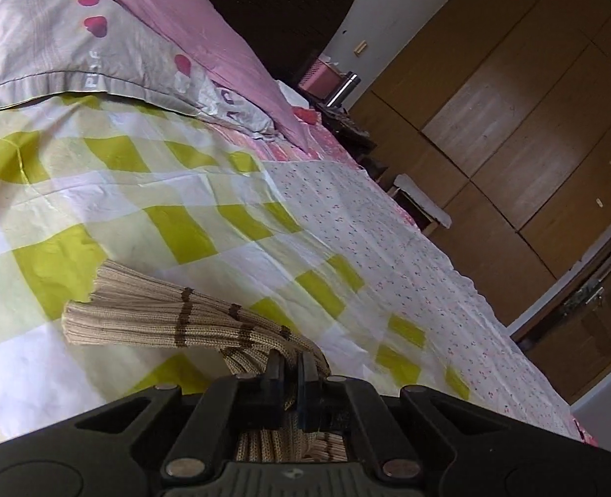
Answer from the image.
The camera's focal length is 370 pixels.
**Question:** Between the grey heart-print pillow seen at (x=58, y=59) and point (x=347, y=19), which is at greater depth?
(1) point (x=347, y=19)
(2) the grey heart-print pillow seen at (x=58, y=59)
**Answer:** (1) point (x=347, y=19)

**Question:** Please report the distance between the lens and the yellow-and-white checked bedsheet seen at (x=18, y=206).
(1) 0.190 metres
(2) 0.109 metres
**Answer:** (1) 0.190 metres

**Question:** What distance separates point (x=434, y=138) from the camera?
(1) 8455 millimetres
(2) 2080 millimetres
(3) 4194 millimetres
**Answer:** (2) 2080 millimetres

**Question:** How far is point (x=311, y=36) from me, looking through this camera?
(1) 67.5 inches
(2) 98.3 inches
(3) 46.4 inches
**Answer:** (3) 46.4 inches

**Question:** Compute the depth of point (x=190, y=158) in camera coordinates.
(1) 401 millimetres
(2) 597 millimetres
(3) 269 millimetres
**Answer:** (1) 401 millimetres

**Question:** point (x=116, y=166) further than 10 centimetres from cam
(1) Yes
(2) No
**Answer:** (1) Yes

